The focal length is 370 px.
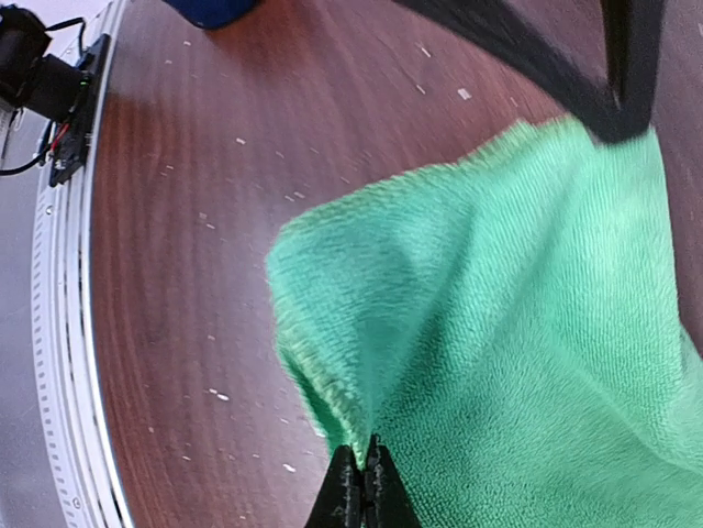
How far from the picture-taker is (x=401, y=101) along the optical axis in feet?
0.558

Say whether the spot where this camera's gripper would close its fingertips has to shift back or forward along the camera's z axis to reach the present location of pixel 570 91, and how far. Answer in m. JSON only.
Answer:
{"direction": "back", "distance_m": 0.018}

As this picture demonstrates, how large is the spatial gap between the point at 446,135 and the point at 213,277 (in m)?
0.139

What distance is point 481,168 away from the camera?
14.8cm

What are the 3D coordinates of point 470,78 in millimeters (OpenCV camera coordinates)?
(55, -88, 160)

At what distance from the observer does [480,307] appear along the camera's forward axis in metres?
0.136

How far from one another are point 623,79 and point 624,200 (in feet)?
0.266

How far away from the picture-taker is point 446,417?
12.8 cm

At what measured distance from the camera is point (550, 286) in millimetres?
134

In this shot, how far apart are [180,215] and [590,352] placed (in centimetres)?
22.6

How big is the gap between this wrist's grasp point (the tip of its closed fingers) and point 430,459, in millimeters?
43

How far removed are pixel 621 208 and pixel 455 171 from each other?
7.6cm

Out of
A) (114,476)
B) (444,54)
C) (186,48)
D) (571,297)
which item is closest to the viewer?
(571,297)

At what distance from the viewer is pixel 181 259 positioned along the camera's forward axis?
20.3cm

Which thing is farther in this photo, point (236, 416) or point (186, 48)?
point (186, 48)

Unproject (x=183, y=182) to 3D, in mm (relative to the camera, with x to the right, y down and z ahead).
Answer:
(-109, -50, 215)

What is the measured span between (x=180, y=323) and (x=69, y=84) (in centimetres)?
30.5

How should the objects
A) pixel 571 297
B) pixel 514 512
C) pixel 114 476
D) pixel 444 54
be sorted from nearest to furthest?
pixel 514 512, pixel 571 297, pixel 444 54, pixel 114 476

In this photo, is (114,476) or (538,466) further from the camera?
(114,476)

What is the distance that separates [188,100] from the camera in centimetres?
23.2

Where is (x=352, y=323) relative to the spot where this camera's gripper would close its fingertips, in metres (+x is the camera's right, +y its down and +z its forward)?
(-0.003, -0.032, 0.044)

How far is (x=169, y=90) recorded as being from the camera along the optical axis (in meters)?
0.245

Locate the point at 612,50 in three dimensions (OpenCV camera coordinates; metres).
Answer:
(0.066, -0.054, 0.069)

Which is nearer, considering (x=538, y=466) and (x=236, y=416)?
(x=538, y=466)

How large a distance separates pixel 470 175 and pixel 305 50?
0.132 meters

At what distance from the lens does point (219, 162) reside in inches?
8.13

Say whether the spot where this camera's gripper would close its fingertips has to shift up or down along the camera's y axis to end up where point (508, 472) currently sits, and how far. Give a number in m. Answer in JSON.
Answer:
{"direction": "down", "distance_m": 0.023}
